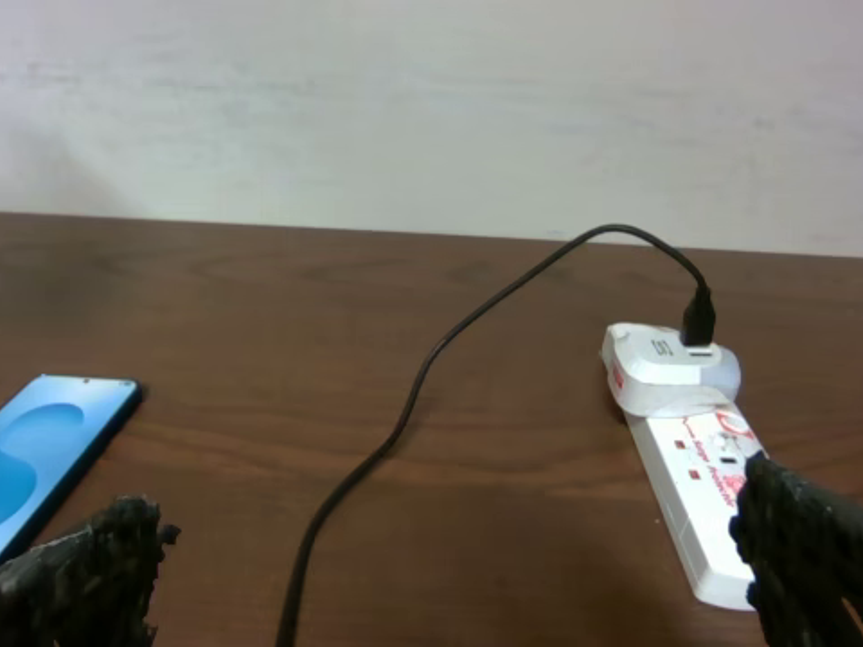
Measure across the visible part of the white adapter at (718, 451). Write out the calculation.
Real span: about 6.4 cm
Endpoints: (651, 479), (756, 436)
Apparent span = sqrt((756 - 651)^2 + (479 - 436)^2) = 113 px
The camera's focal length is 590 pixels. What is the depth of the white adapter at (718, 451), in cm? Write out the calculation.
Distance = focal length * real span / apparent span = 590 * 6.4 / 113 = 33.4 cm
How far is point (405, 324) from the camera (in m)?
0.454
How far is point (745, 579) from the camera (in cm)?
24.7
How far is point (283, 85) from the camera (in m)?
0.550
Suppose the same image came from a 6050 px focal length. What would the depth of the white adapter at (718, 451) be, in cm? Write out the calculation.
Distance = focal length * real span / apparent span = 6050 * 6.4 / 113 = 342.7 cm
